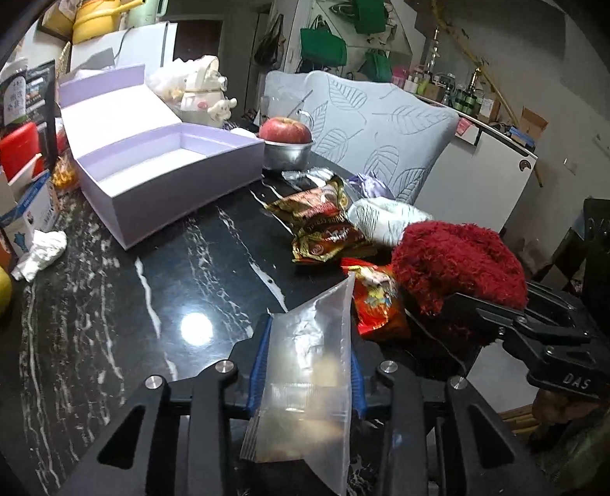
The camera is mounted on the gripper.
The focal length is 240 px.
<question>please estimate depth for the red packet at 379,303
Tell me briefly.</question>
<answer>Its depth is about 15.5 cm.</answer>
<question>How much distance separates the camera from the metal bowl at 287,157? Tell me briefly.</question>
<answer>Close to 32.9 cm.</answer>
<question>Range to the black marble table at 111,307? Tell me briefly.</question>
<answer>Roughly 13.9 cm from the viewpoint.</answer>
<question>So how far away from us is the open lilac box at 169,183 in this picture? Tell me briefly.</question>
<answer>The open lilac box at 169,183 sits about 20.7 cm away.</answer>
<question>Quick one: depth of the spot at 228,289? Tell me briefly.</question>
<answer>About 18.0 cm.</answer>
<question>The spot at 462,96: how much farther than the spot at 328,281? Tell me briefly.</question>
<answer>I'd say 87.2 cm.</answer>
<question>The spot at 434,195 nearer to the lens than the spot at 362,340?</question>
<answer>No.</answer>
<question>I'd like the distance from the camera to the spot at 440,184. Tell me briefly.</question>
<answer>About 138.2 cm.</answer>
